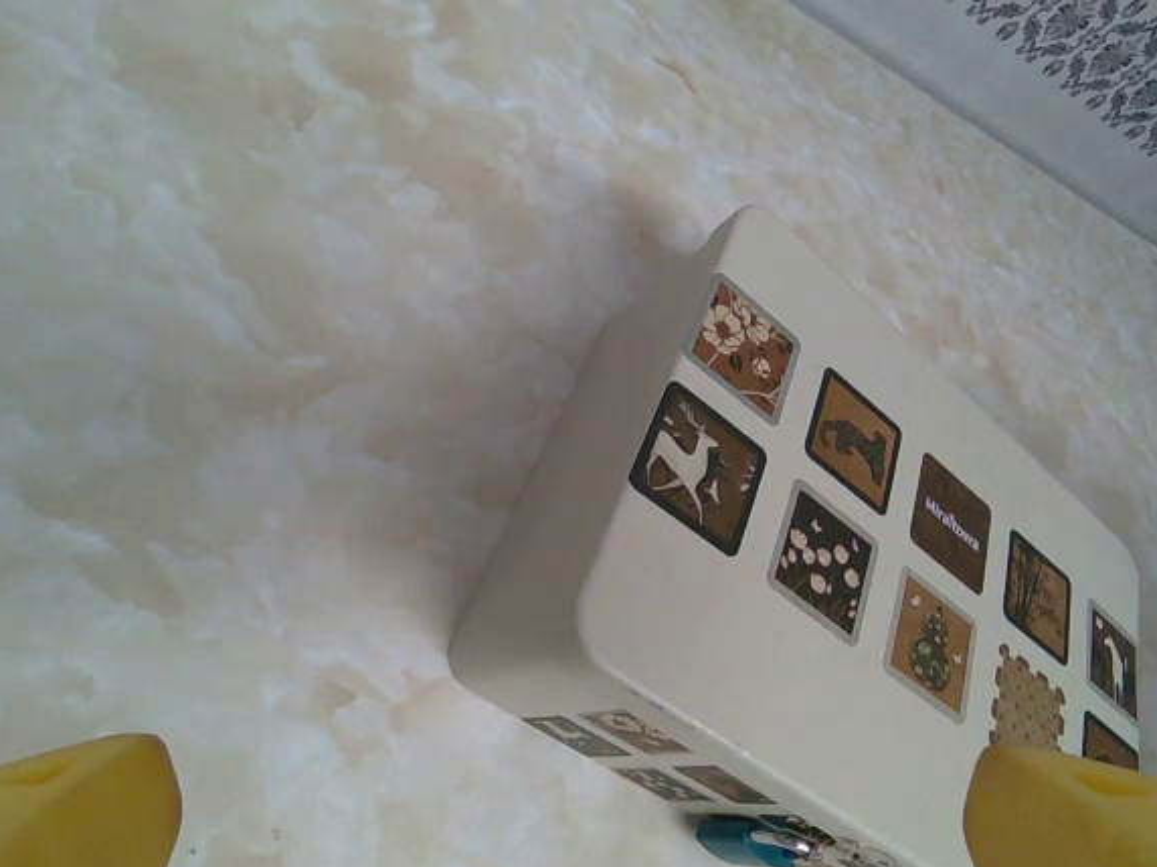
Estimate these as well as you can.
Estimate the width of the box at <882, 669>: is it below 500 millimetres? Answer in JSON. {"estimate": true}
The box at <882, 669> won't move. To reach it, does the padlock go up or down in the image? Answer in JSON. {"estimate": "up"}
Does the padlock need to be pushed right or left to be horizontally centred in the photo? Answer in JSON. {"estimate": "left"}
